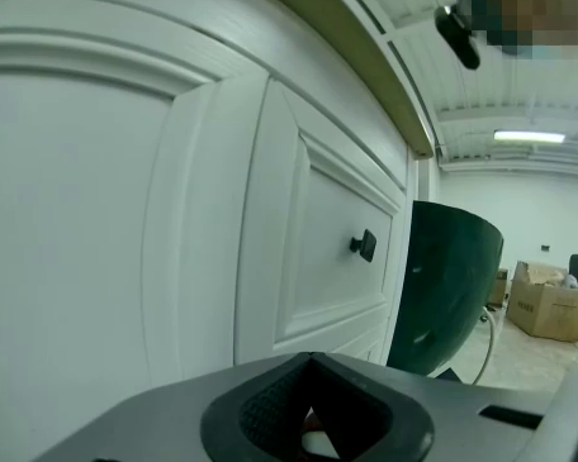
How far is the point at (183,277) from where the picture was taken (cm)? Tell me briefly. -> Approximately 8.5 cm.
please estimate depth for the point at (437,156)
Use cm. Answer in a sentence. -> Its depth is about 315.7 cm.
Need depth of the point at (316,91) from the camera. Use cm. Tell me briefly. -> Maybe 14.5 cm.
Estimate the true distance between the point at (417,146) and the point at (330,319). Use cm. Answer in a sentence. -> I get 34.9 cm.
The point at (200,162) or the point at (417,146), which one's closer? Tell me briefly. -> The point at (200,162), it seems.
Depth estimate for the point at (245,239), please. Use cm. Tell me briefly. -> 10.8 cm.
Need depth of the point at (330,319) from the camera. Use cm. Tell me briefly. -> 16.7 cm or so.
